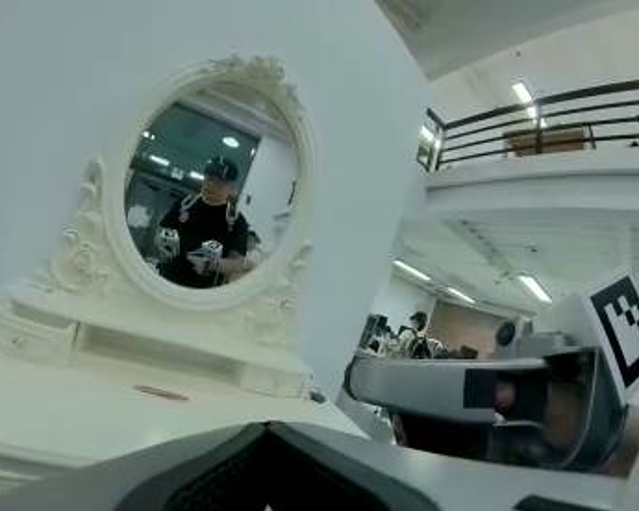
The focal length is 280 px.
* **nearest to cam (the spot at pixel column 352, row 448|the spot at pixel column 467, row 321):** spot at pixel column 352, row 448
* **nearest to cam (the spot at pixel column 134, row 56|the spot at pixel column 275, row 428):** spot at pixel column 275, row 428
* **nearest to cam (the spot at pixel column 208, row 491|the spot at pixel column 284, row 273):** spot at pixel column 208, row 491
* **the spot at pixel column 265, row 56 observed depth (inches):** 27.3
